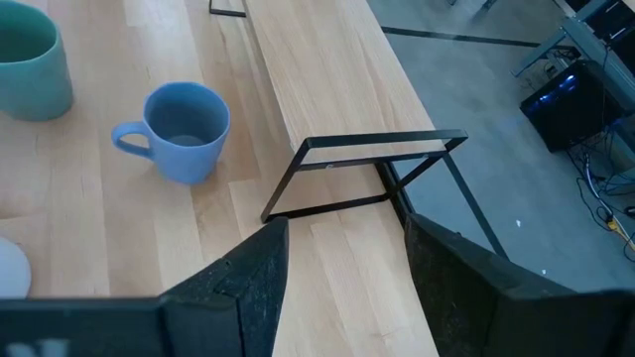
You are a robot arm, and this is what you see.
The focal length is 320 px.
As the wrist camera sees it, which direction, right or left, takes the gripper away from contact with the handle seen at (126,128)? right
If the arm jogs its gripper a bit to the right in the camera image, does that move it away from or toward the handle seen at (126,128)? away from
